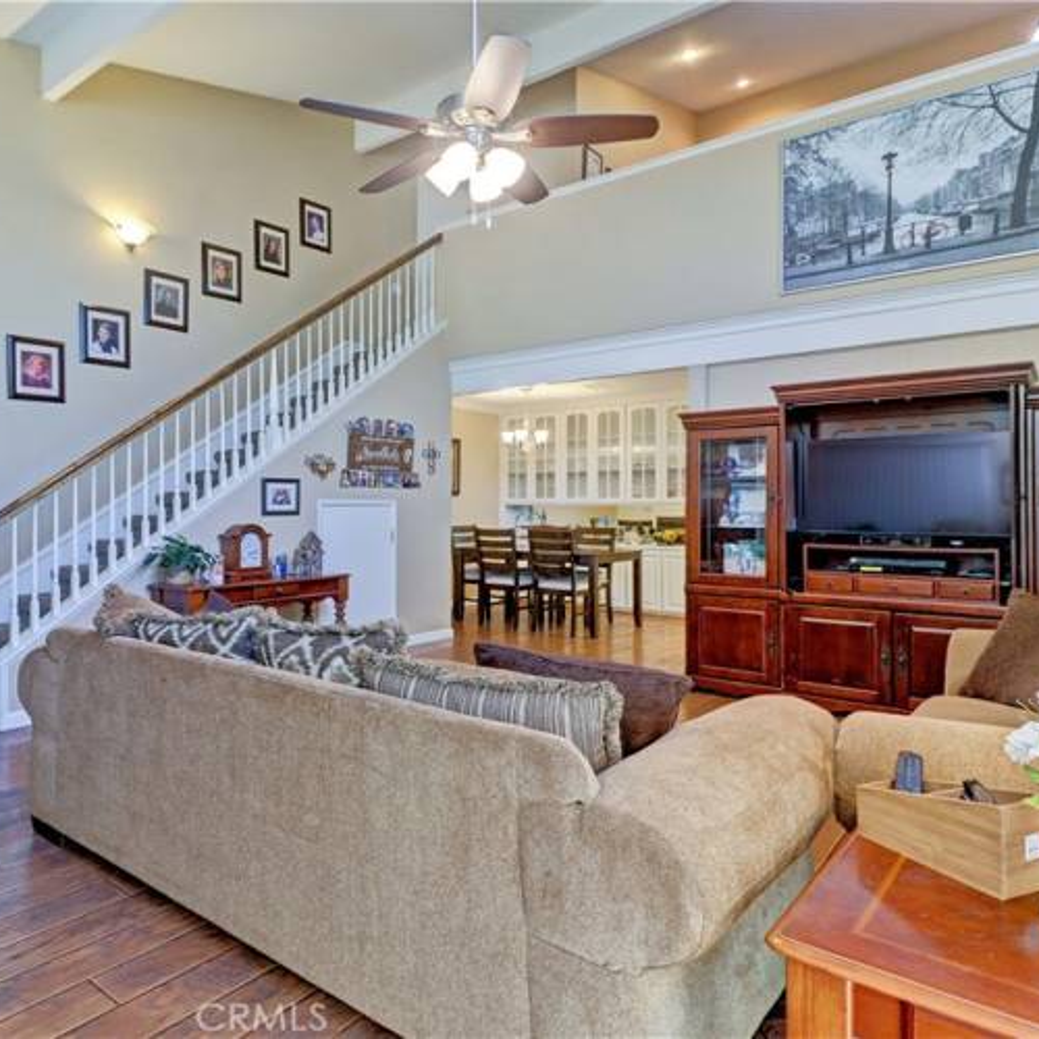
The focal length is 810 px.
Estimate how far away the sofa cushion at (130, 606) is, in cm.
283.6
